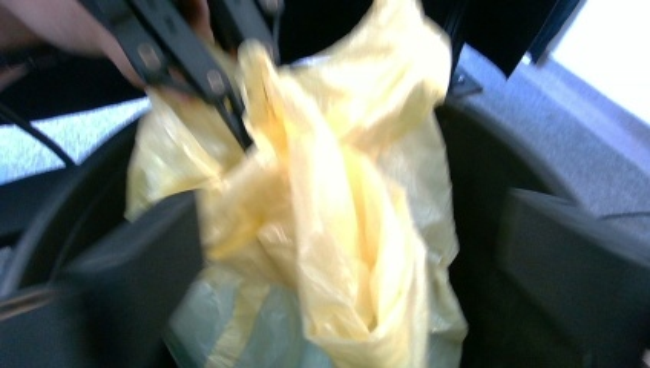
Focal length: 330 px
- 3D dist the surface at [246, 77] to the surface at [540, 115] (cm): 174.1
- the surface at [626, 112] vs the surface at [311, 161] closest: surface at [311, 161]
- deeper of the surface at [540, 115] and the surface at [170, 255]: surface at [540, 115]
- distance from the surface at [170, 255] to the surface at [626, 112] (cm): 194.3
- the surface at [311, 161] / the surface at [259, 28] distance (cm): 6.1
